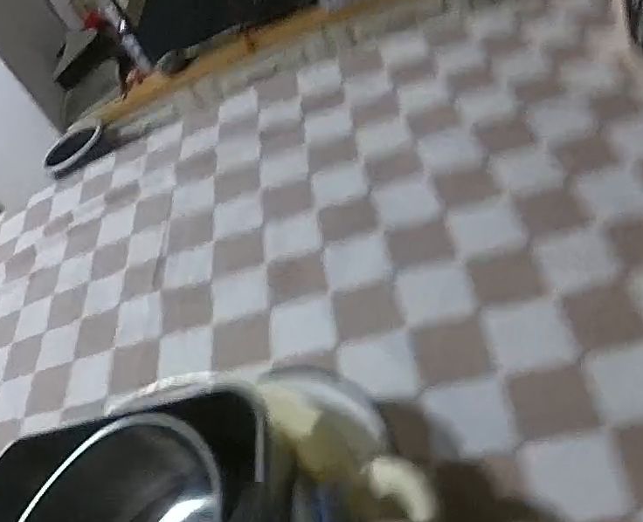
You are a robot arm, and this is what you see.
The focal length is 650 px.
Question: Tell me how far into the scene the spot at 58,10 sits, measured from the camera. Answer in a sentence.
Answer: The camera is 234.5 cm from the spot at 58,10.

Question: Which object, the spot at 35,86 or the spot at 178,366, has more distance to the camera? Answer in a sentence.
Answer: The spot at 35,86 sits farther back.

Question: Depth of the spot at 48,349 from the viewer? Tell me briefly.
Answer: Roughly 48.4 cm.

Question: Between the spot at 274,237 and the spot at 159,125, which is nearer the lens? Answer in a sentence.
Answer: The spot at 274,237 is the nearer one.

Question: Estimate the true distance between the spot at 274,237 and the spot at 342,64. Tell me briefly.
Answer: Roughly 22.8 cm.

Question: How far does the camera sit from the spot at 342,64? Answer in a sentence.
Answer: It's roughly 59.9 cm from the lens.

